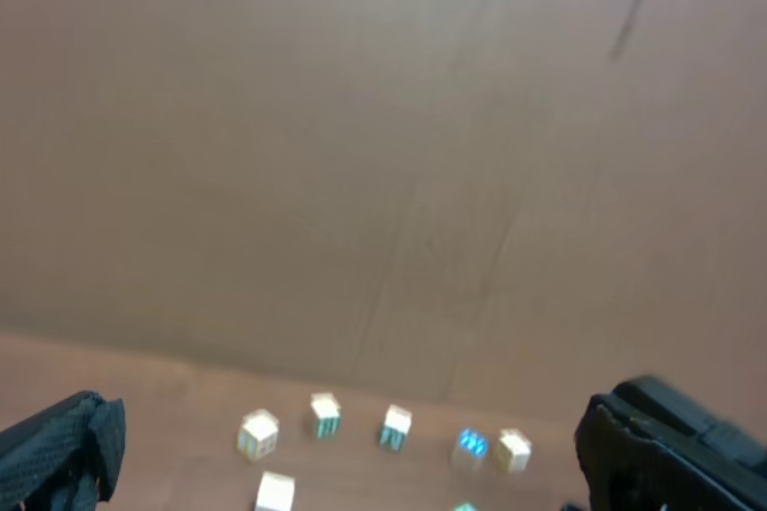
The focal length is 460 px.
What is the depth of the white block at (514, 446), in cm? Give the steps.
True size ≈ 5.1 cm
Opposite edges: (504, 471), (520, 433)
Apparent size = sqrt((520 - 504)^2 + (471 - 433)^2) = 41 px
Depth = focal length * true size / apparent size = 460 * 5.1 / 41 = 57.2 cm
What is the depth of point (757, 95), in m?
0.584
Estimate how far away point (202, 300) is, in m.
0.618
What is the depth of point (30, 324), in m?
0.618
